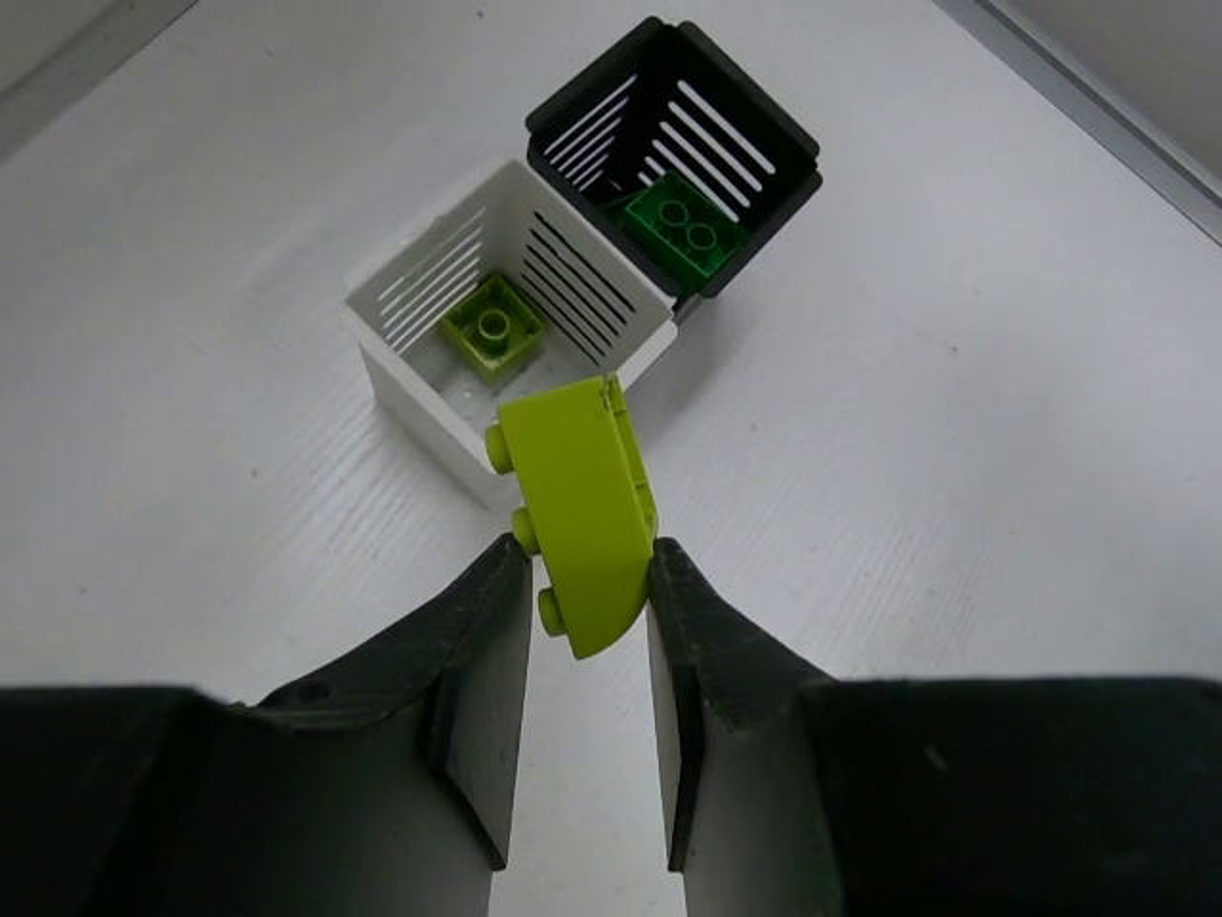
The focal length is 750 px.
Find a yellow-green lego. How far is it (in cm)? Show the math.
Position in the image: (566, 440)
Opposite edges: (546, 391), (618, 637)
Size in the image = √((618 - 546)² + (637 - 391)²) = 256 px
Physical size ≈ 4.5 cm
Depth = focal length × physical size / size in the image = 750 × 4.5 / 256 = 13.2 cm
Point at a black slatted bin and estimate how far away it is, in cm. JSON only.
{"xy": [659, 142], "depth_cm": 31.5}
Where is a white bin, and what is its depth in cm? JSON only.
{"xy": [503, 224], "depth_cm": 28.1}
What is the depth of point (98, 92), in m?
0.322
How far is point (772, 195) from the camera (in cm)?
29.3
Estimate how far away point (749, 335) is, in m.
0.368
